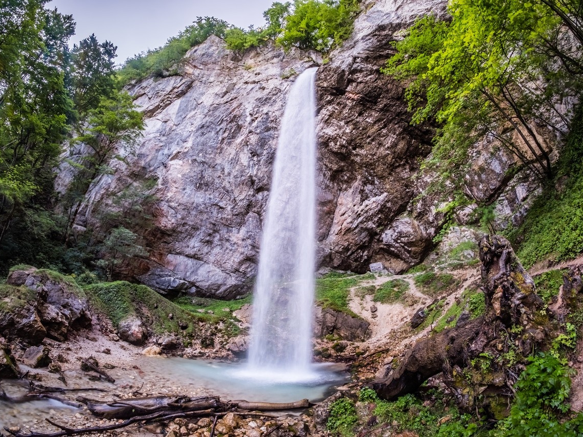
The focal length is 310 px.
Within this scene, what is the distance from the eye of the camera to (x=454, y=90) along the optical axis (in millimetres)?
8096

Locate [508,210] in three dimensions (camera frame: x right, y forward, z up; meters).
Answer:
(9.20, 13.24, 0.33)

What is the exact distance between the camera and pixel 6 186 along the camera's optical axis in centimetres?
1107

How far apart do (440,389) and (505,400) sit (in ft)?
4.86

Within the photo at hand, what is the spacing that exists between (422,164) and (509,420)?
7262 mm

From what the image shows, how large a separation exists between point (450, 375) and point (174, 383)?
6.28 metres

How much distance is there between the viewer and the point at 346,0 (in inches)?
852

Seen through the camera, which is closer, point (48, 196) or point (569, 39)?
point (569, 39)

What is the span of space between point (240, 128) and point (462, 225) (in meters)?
15.0

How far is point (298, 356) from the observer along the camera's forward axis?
475 inches

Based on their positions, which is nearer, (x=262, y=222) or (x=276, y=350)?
(x=276, y=350)

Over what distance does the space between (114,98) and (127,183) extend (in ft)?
20.7

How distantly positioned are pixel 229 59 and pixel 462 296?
966 inches

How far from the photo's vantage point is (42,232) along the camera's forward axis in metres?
15.4

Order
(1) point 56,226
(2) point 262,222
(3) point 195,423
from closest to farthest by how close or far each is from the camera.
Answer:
(3) point 195,423 < (1) point 56,226 < (2) point 262,222

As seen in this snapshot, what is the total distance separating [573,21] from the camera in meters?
7.70

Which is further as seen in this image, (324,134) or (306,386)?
(324,134)

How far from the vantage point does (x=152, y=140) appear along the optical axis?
75.0 feet

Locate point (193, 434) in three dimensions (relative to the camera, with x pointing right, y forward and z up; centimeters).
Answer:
(-162, 514, -357)

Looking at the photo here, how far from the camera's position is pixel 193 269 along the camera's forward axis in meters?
19.9

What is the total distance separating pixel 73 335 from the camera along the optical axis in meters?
9.59

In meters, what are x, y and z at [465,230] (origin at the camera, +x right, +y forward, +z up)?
(8.40, 15.04, -0.57)

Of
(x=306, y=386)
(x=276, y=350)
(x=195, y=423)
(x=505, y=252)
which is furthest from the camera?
(x=276, y=350)
